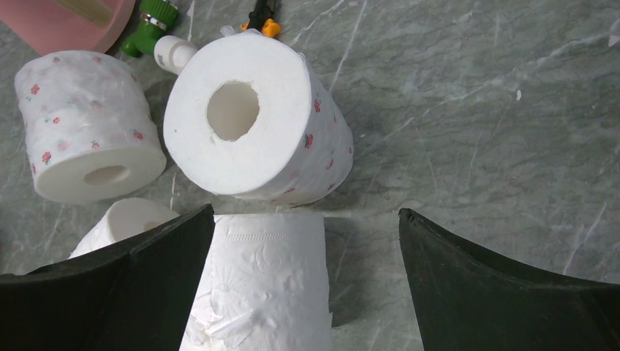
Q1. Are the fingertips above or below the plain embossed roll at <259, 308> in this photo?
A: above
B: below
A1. A

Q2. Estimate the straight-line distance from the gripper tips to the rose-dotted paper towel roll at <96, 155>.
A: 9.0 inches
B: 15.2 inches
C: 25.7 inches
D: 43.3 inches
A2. A

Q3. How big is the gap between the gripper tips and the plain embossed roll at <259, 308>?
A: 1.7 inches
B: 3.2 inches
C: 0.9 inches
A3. B

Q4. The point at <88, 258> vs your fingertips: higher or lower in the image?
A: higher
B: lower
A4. B

